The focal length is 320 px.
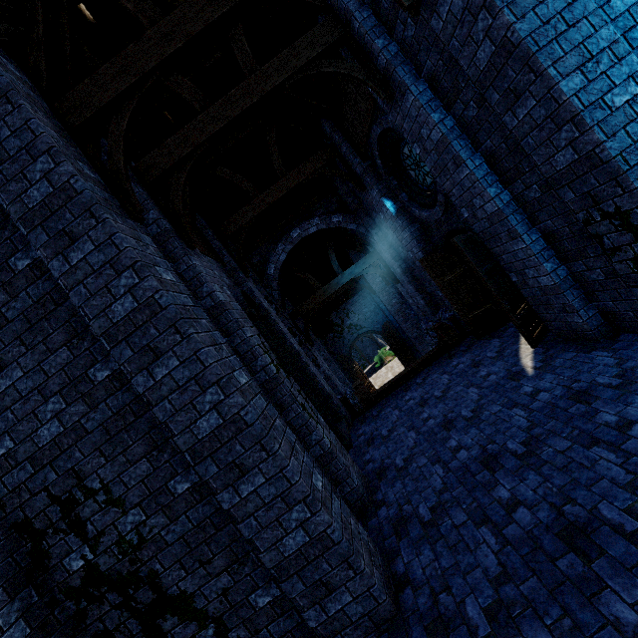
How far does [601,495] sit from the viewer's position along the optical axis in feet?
9.86

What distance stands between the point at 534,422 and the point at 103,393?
18.2ft

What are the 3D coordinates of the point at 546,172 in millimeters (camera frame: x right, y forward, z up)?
(2788, 3904, 1787)

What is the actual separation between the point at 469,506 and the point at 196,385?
354 centimetres

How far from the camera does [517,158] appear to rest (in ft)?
14.8

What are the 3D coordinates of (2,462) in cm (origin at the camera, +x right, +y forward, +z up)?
(-360, 363, -163)

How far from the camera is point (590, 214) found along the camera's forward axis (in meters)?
3.76

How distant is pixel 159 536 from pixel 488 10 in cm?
665

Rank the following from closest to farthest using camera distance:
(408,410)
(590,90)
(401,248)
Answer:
(590,90), (408,410), (401,248)

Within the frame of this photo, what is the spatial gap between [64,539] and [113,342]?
7.89 feet

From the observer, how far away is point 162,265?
383cm

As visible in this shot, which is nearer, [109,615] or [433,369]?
[109,615]

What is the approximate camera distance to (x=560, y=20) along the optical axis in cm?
318

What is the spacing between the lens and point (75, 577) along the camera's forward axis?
3613 mm

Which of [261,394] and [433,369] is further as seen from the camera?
[433,369]

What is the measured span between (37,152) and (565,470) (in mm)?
6565

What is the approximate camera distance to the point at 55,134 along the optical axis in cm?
354

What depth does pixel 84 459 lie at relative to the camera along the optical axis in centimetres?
361

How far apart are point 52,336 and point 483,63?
19.2 feet

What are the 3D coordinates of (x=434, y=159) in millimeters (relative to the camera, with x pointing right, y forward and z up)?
(2050, 5680, 2849)

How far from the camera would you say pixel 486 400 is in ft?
18.7

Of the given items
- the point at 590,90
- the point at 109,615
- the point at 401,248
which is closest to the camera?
the point at 590,90

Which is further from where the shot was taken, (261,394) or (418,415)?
(418,415)
